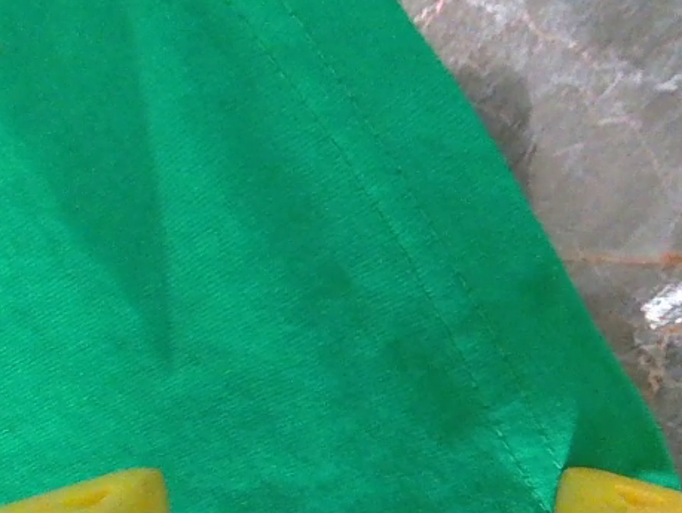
the green t-shirt seen at (176,222) ↔ the spot at pixel (406,150) distance:
0.04m
the spot at pixel (15,307)/the spot at pixel (644,28) closer to camera:
the spot at pixel (644,28)
the spot at pixel (445,368) observed depth:
0.09m
viewer distance to the green t-shirt seen at (176,222):
0.09m
